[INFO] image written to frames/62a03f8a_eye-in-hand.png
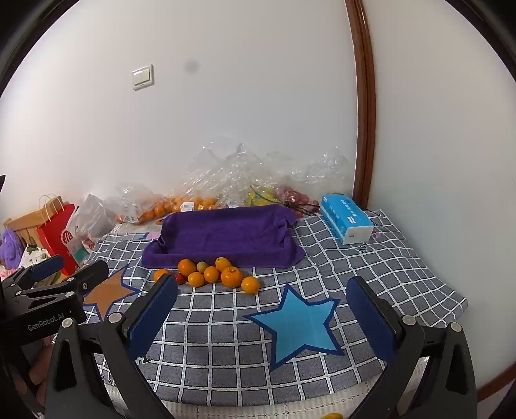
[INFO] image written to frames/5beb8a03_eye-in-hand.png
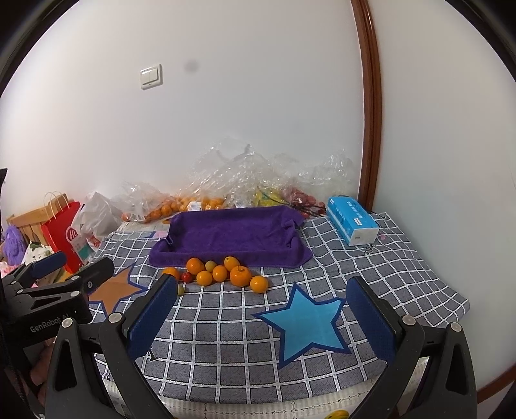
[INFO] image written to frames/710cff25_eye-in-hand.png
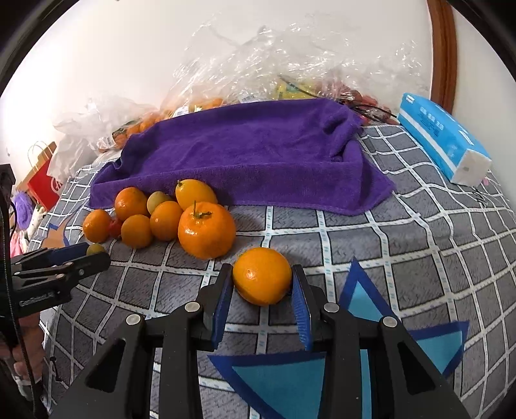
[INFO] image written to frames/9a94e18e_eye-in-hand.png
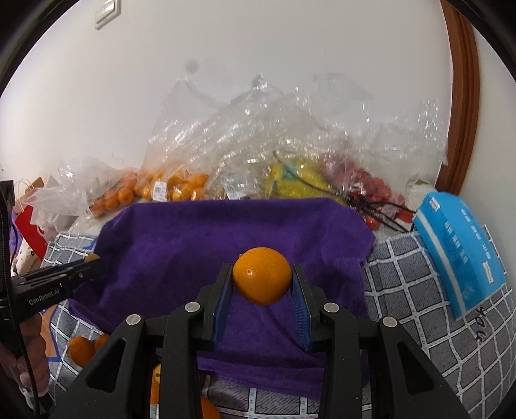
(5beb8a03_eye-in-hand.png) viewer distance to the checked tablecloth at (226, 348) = 10.4 inches
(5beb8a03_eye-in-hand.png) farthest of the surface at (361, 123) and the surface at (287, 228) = the surface at (361, 123)
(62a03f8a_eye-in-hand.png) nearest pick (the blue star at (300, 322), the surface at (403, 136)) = the blue star at (300, 322)
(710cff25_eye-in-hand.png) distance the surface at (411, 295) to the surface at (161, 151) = 14.7 inches
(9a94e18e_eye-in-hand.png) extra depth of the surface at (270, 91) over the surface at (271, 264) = 7.4 inches
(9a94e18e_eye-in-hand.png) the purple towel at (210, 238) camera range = 10.3 inches
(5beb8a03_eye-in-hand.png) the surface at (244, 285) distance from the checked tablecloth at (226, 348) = 5.6 inches
